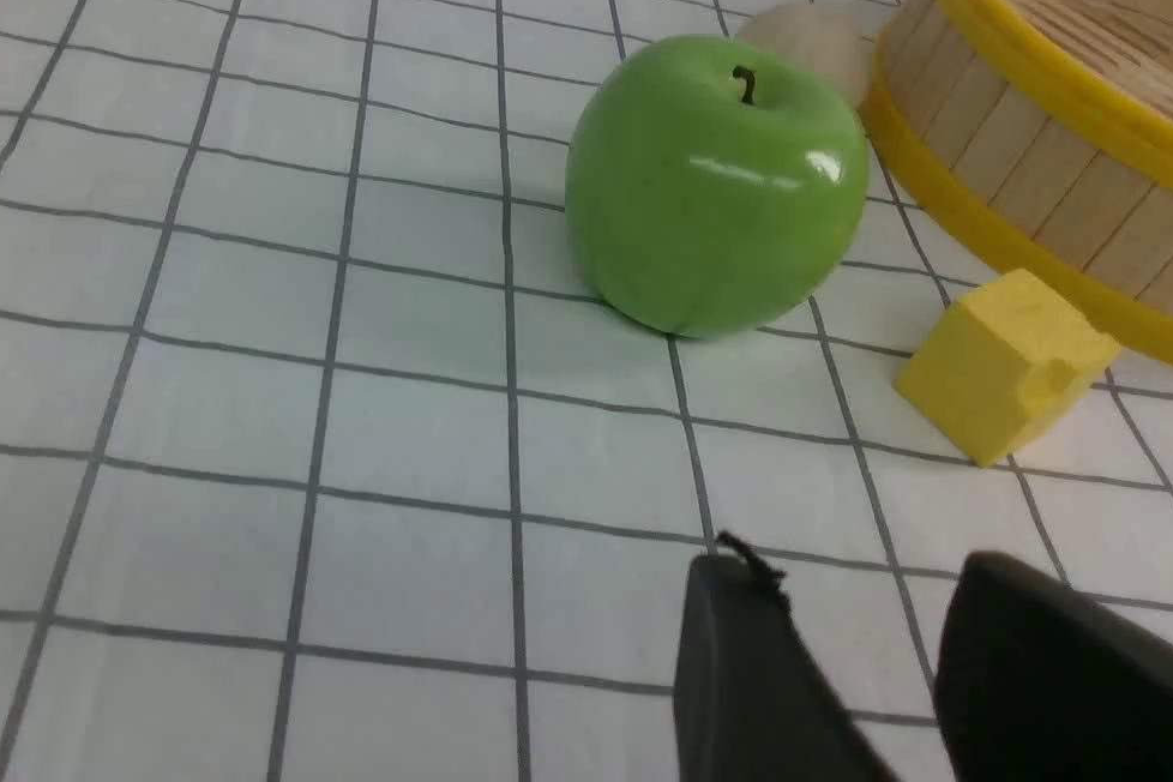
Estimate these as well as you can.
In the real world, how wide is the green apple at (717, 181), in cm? around 7.7 cm
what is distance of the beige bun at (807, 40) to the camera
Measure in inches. around 16.5 in
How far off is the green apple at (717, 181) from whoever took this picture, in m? around 0.262 m
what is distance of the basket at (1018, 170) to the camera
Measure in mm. around 348 mm
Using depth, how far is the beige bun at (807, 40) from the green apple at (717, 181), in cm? around 19.2 cm
